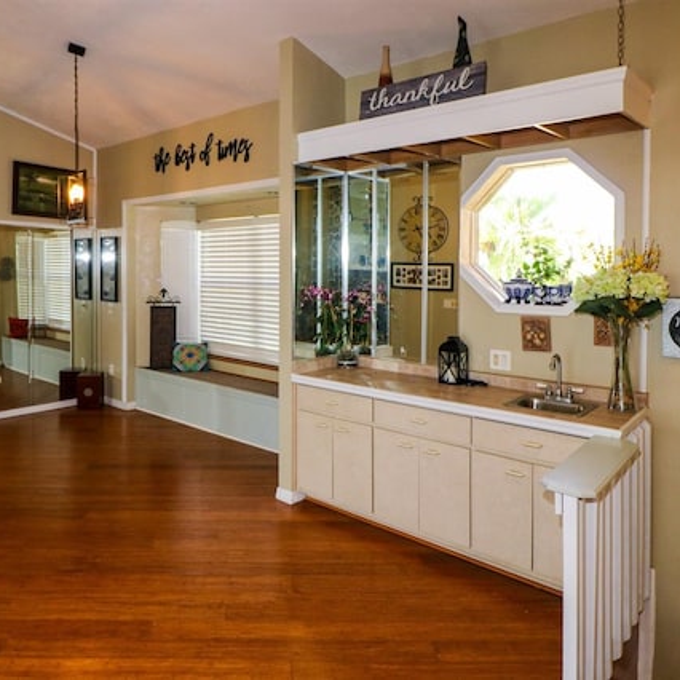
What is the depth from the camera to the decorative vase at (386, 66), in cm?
407.4
